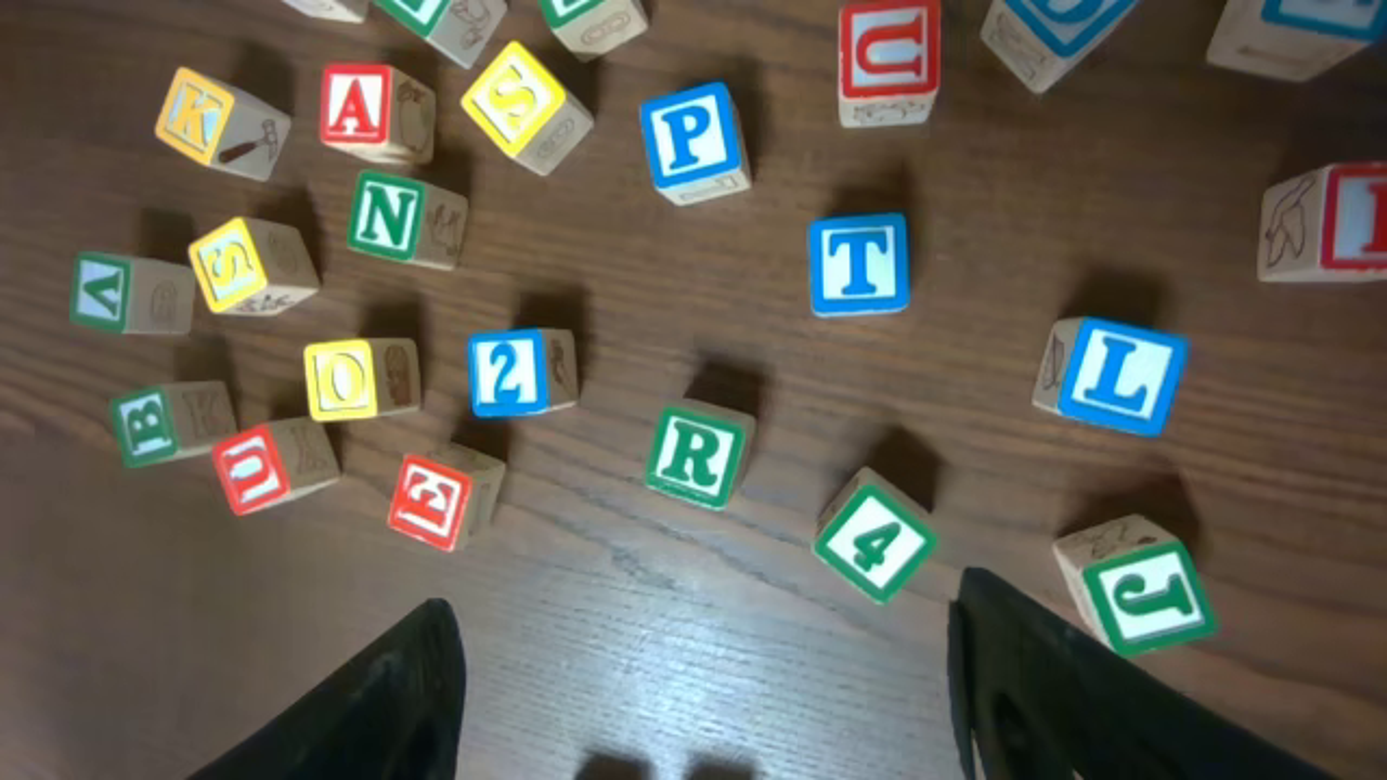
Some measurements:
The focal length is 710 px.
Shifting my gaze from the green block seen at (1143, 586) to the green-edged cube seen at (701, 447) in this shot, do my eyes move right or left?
Left

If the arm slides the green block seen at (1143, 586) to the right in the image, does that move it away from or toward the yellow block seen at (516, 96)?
Away from

